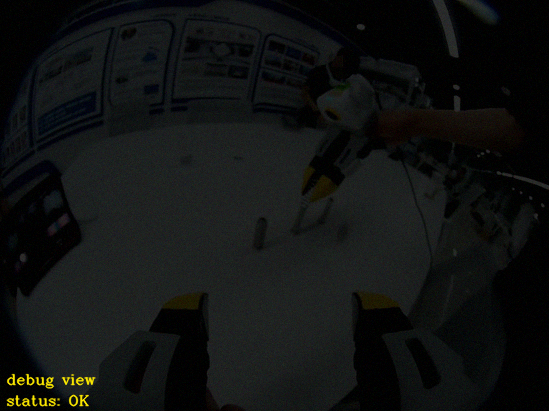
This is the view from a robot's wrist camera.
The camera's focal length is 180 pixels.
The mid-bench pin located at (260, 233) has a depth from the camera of 25.8 centimetres.
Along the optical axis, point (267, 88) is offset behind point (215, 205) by 167.3 centimetres.
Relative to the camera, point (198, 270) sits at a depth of 22.3 centimetres.
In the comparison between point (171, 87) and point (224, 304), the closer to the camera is point (224, 304).
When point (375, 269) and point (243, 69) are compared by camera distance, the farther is point (243, 69).
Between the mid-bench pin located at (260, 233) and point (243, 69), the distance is 227.0 centimetres.
